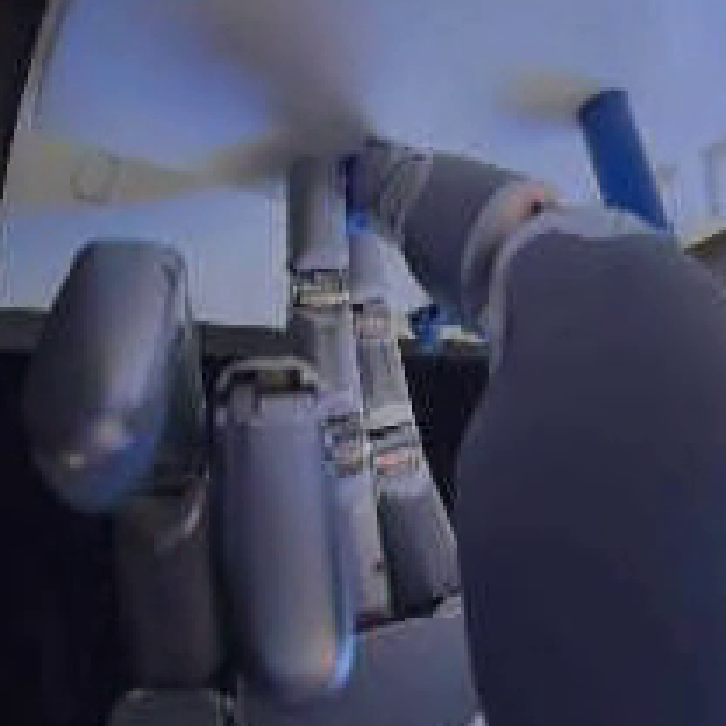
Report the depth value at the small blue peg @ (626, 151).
I'd say 10.8 centimetres.

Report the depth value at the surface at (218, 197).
I'd say 14.8 centimetres.

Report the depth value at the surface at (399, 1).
I'd say 9.4 centimetres.

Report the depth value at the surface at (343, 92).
I'd say 11.7 centimetres.

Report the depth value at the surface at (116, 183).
I'd say 12.9 centimetres.

